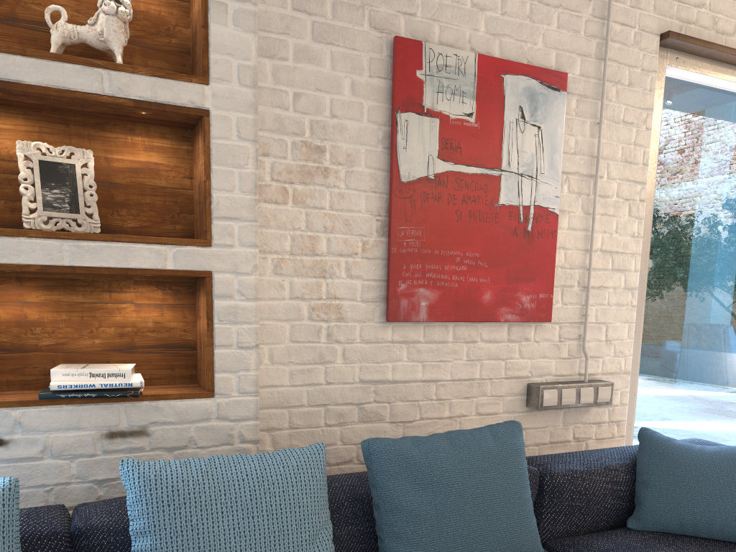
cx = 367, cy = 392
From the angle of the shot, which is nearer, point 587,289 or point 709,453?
point 709,453

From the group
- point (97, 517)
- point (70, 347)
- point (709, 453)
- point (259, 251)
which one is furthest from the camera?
point (709, 453)

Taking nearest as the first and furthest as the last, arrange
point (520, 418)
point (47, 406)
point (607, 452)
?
point (47, 406) < point (607, 452) < point (520, 418)

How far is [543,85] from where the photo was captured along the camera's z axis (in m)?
2.36

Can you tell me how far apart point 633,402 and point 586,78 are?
1.41 metres

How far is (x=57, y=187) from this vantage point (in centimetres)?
169

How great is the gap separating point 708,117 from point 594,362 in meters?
1.32

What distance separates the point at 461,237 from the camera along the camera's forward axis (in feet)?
7.57

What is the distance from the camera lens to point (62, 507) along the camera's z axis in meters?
1.64

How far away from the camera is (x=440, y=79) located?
2.18 meters

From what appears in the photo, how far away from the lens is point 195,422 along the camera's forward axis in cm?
186

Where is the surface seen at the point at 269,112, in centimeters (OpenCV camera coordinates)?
(-31, -89, 199)

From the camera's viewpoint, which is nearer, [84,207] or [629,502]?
[84,207]

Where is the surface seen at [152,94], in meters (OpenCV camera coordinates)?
(-0.58, -0.80, 1.68)

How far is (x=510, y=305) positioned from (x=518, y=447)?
2.47 feet

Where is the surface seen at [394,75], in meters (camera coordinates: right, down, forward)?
(0.09, -1.07, 2.11)

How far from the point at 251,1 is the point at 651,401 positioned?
2423mm

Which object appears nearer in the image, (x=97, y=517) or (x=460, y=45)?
(x=97, y=517)

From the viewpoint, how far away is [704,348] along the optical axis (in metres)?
3.15

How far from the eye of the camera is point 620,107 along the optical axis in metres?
2.57

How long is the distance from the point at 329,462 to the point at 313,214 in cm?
86

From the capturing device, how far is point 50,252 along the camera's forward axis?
163 centimetres

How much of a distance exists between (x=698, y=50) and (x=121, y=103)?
243cm
